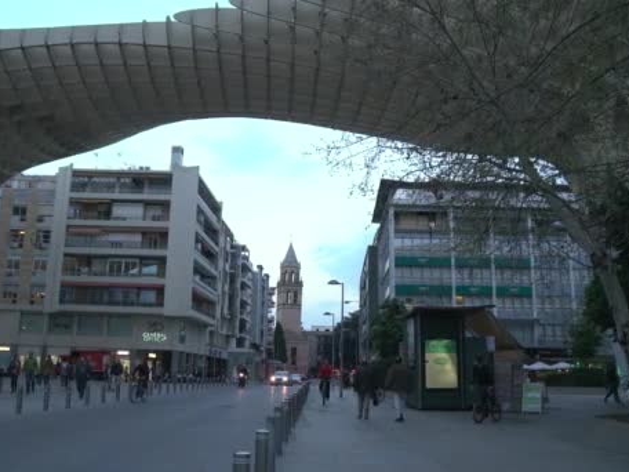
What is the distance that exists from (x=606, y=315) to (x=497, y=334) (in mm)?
5529

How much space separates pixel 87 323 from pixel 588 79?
6099 centimetres

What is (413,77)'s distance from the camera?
1227 cm

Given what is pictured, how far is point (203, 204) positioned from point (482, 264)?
5541cm

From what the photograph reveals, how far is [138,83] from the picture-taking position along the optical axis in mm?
35479

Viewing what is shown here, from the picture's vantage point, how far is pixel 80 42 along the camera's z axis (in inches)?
1283

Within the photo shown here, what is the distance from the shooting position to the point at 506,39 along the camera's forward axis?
11372mm

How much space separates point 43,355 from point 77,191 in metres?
16.3

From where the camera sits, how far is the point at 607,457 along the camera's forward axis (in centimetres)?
1078

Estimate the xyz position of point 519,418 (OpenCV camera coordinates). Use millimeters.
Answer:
(5789, 5169, 19100)

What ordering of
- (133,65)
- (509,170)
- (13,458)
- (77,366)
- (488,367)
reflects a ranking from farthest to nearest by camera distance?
(133,65), (77,366), (488,367), (509,170), (13,458)

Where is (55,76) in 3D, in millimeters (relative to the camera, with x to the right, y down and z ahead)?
(-13400, -8255, 34339)

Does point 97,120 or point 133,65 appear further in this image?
point 97,120

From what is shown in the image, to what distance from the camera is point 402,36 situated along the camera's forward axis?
38.4 feet

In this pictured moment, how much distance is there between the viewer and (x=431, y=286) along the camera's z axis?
73.6 metres

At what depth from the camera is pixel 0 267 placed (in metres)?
63.3

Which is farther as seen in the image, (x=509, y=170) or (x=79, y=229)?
(x=79, y=229)

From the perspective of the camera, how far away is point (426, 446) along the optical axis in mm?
11902

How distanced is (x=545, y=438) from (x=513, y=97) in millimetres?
7055

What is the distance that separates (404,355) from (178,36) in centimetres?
1889

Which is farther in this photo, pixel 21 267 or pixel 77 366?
pixel 21 267

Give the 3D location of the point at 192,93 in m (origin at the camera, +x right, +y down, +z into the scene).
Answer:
(-6.78, -7.93, 37.02)

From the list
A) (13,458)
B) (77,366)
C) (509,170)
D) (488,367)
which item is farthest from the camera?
(77,366)
